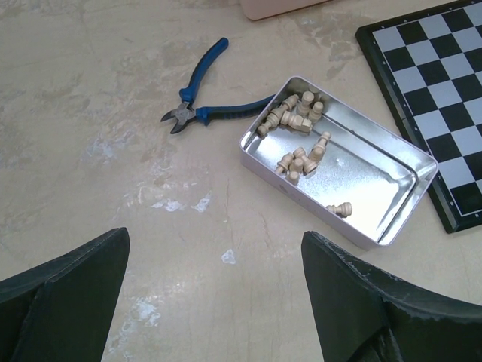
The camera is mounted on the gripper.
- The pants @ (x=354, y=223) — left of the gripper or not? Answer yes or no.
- not in frame
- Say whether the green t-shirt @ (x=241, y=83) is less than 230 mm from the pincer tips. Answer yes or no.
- no green t-shirt in view
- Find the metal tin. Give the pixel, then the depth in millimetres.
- (x=389, y=185), 386 mm
